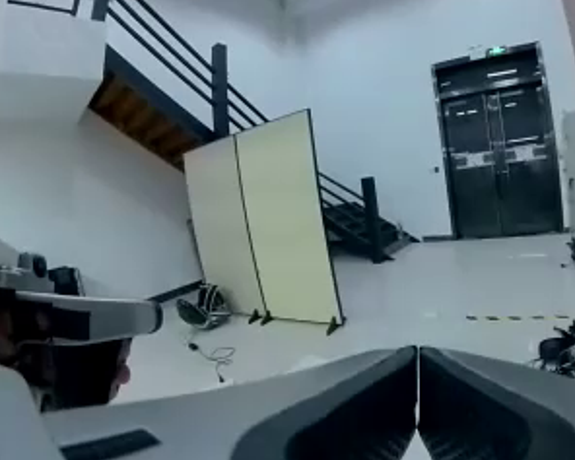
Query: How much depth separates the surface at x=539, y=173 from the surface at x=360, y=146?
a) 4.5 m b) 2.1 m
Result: b
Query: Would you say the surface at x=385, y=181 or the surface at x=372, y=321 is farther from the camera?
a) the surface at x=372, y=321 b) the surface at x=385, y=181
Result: b
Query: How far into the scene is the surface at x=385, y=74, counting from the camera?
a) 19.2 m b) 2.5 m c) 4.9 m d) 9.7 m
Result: c
